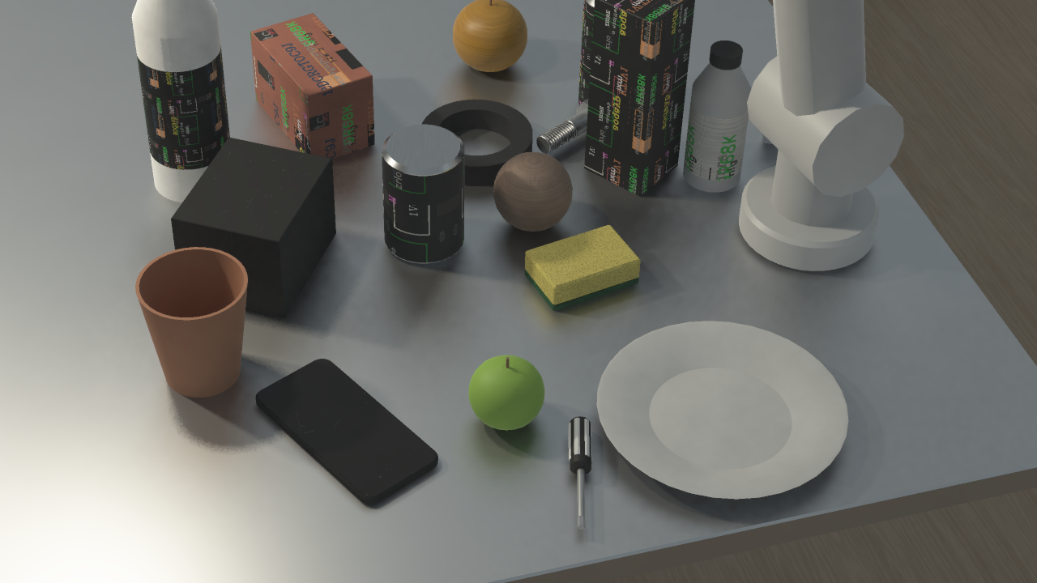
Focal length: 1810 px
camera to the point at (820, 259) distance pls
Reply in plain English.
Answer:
It's roughly 5.4 ft from the lens.
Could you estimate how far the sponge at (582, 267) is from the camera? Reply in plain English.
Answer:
Estimated at 5.3 ft.
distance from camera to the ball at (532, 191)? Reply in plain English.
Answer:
I'd estimate 5.4 ft.
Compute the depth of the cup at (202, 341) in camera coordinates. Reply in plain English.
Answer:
Close to 4.8 ft.
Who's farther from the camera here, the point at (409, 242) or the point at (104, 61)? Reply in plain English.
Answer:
I think the point at (104, 61).
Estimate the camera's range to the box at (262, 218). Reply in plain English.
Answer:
Its depth is about 5.1 ft.
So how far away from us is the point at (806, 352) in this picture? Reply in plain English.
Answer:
The depth is 5.1 ft.
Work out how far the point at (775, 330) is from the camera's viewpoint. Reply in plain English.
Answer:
Looks like 5.3 ft.
